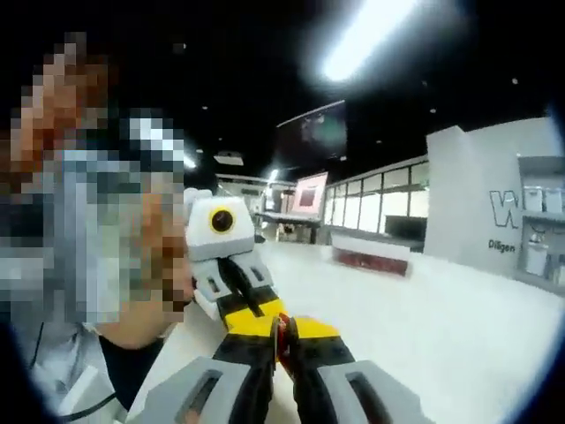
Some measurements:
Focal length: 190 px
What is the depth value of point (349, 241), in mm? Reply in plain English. The distance from the camera to point (349, 241) is 543 millimetres.
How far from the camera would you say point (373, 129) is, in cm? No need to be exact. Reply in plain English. Seen from the camera, point (373, 129) lies at a depth of 263 centimetres.
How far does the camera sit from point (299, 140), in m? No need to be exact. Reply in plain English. Along the camera's viewing axis, point (299, 140) is 1.01 metres out.
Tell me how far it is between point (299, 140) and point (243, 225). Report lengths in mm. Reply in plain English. The distance of point (299, 140) from point (243, 225) is about 981 millimetres.
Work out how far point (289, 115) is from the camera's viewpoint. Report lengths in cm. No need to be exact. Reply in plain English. Seen from the camera, point (289, 115) lies at a depth of 270 centimetres.
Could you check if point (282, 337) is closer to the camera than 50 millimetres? No.
